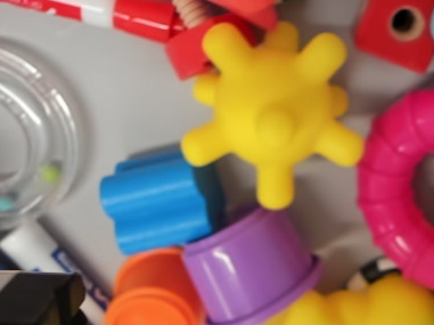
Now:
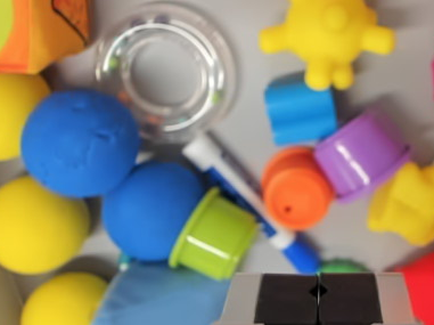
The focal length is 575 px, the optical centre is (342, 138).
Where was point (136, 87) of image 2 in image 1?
out of view
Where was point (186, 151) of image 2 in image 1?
[4, 244]
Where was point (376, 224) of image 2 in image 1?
out of view
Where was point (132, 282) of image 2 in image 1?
out of view
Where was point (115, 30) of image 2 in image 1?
out of view
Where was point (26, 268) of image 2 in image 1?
out of view
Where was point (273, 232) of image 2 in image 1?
out of view
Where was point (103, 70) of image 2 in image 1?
out of view
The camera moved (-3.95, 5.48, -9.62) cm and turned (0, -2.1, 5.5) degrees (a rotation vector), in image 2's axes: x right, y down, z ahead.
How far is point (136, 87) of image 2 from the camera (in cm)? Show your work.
In image 1: out of view, so can't triangulate
Depth by eye ≈ 36.7 cm
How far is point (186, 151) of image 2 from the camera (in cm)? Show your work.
In image 1: (4, 244)
Lens distortion: small
With the camera's turn undone = (4, 244) rotated by (0, 2.1, -5.5) degrees = (43, 272)
Disparity in x = 43 − 186 = -143 px
Pixels from centre = 43 − 342 = -299 px
Depth = (focal length × move right − pixels from centre × move ahead) / disparity = (575 × (-3.95) − (-299) × (-9.62)) / (-143) = (-2271.25 − 2876.38) / (-143) = -5147.63 / (-143) = 36.0 cm
